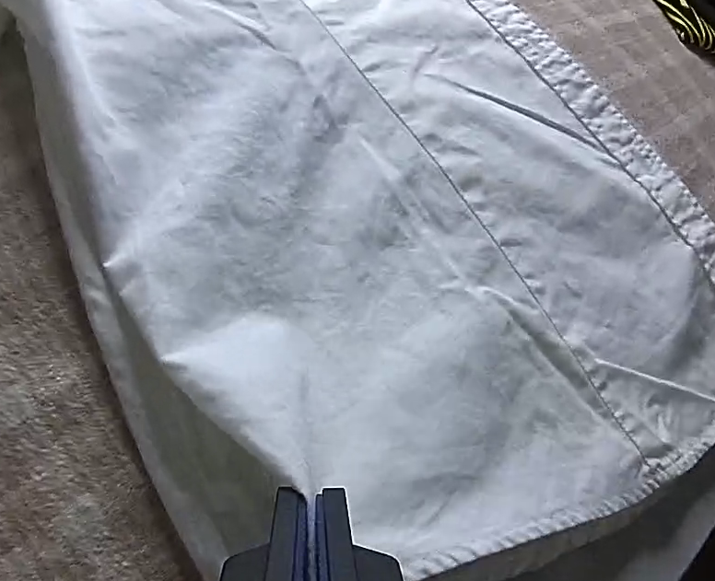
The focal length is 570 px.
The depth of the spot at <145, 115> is 16.7 centimetres.
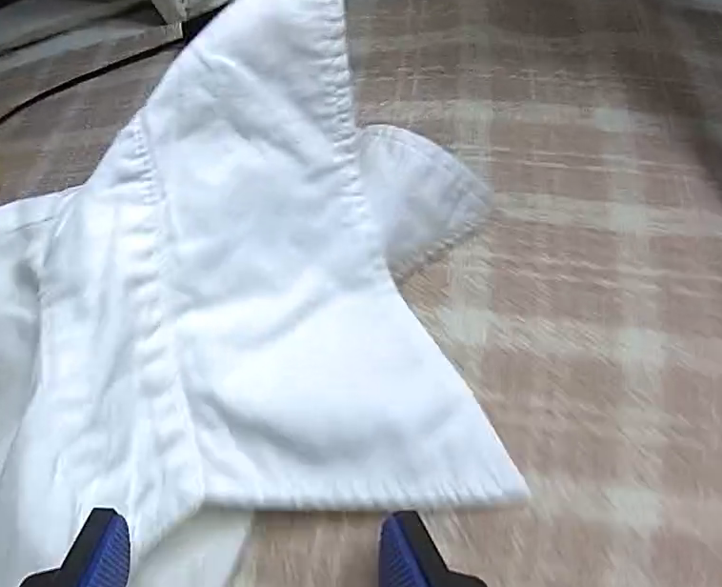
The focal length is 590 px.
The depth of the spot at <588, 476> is 12.7 centimetres.
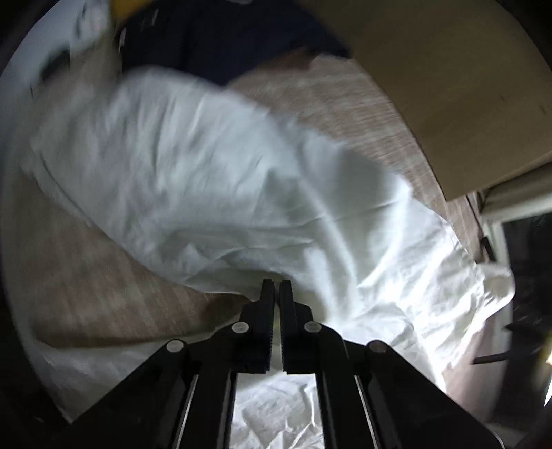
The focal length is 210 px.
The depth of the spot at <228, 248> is 13.3 centimetres.
